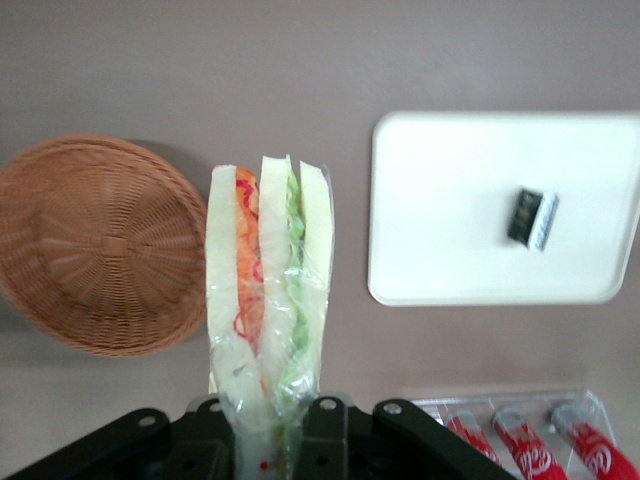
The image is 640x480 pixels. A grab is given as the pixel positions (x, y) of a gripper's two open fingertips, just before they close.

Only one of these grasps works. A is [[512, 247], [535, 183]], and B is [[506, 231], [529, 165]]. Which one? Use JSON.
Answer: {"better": "A", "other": "slips"}

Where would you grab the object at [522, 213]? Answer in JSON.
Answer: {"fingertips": [[522, 249], [543, 185]]}

